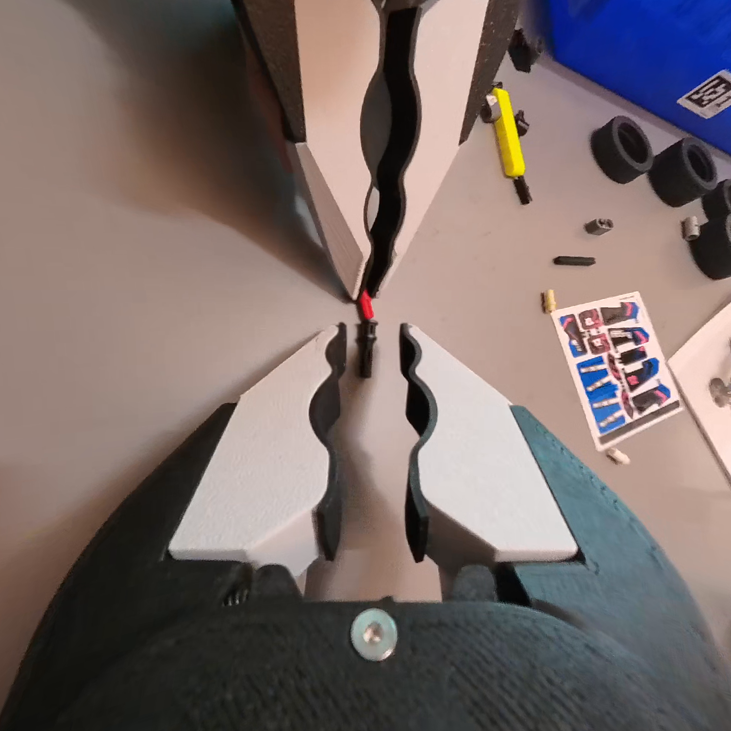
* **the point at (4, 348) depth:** 12.0 centimeters
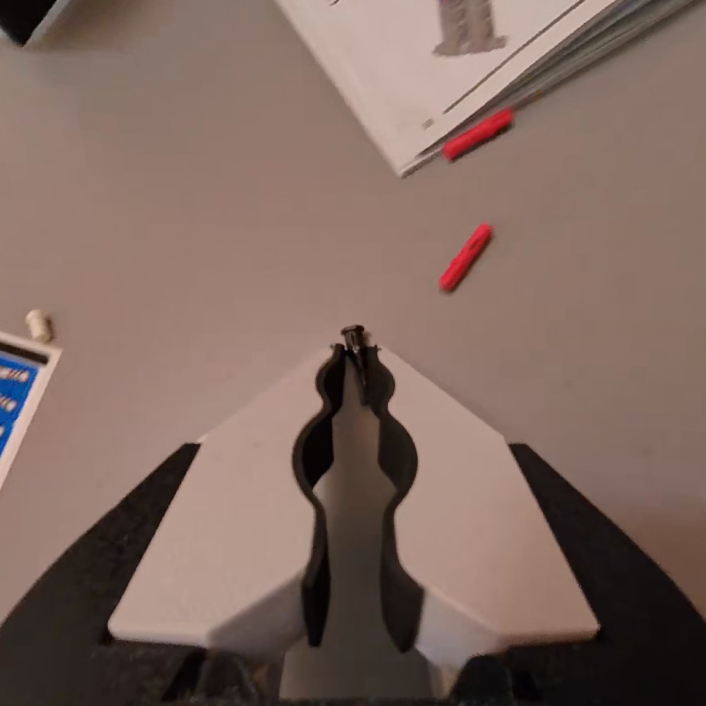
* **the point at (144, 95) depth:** 20.4 centimeters
